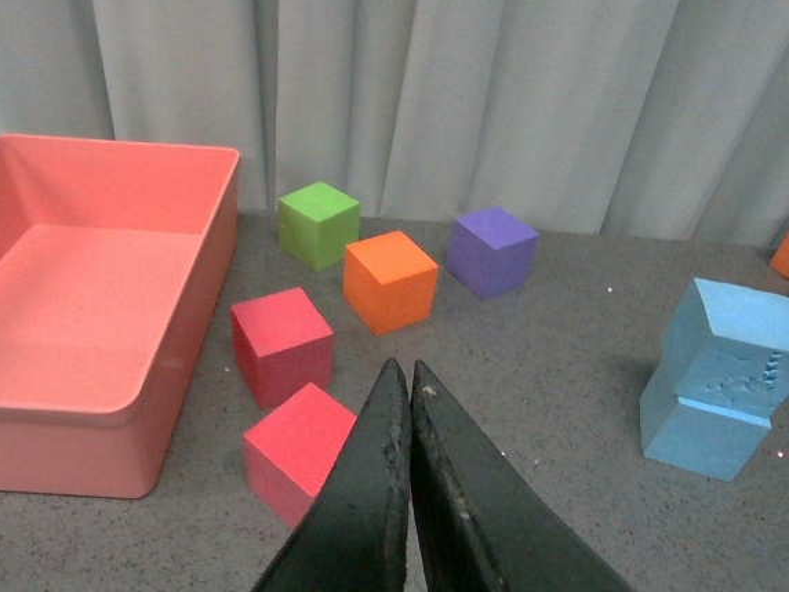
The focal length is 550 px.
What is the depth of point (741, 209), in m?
0.655
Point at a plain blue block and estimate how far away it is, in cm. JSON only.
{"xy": [695, 436], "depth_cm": 37.7}
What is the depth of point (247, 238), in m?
0.610
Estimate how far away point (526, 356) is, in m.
0.483
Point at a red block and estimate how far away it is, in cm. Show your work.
Pixel: (290, 450)
Edge pixels: (258, 496), (332, 397)
Apparent size = sqrt((332 - 258)^2 + (496 - 397)^2) = 124 px
Real size ≈ 7.8 cm
Depth = focal length * real size / apparent size = 550 * 7.8 / 124 = 34.6 cm
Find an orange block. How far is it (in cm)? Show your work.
Pixel: (389, 272)
Edge pixels: (376, 238), (405, 324)
Apparent size = sqrt((405 - 376)^2 + (324 - 238)^2) = 91 px
Real size ≈ 8.2 cm
Depth = focal length * real size / apparent size = 550 * 8.2 / 91 = 49.6 cm
